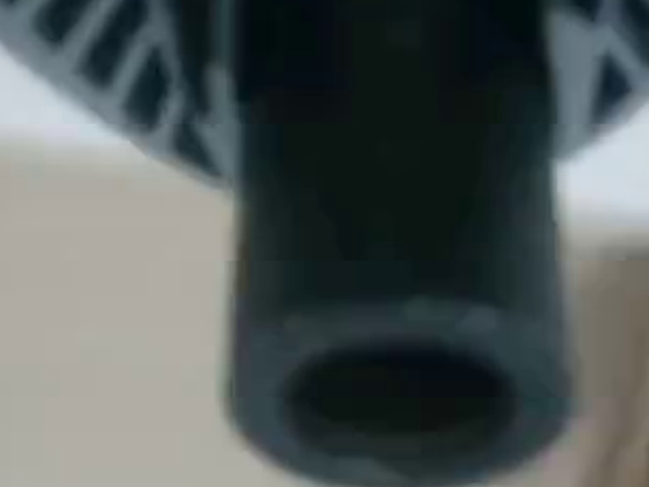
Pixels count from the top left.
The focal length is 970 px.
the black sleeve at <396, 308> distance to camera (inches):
2.7
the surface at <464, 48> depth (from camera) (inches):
3.1
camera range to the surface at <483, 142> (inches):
2.9
